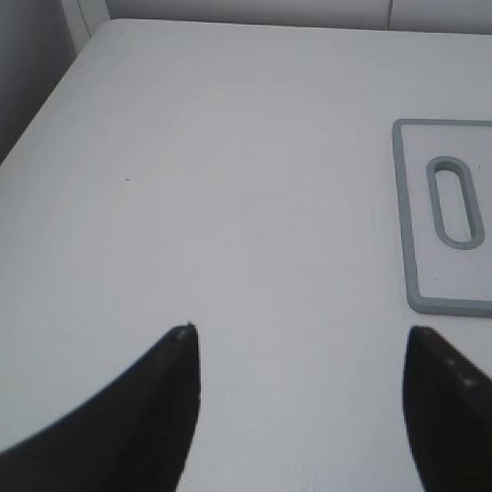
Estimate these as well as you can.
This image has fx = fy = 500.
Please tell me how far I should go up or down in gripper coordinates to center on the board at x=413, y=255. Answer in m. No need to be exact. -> The gripper should go 0.09 m down.
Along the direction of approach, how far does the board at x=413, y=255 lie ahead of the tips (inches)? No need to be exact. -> 11 in from the fingertips.
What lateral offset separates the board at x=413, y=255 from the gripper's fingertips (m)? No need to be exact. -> I'd say 0.09 m right.
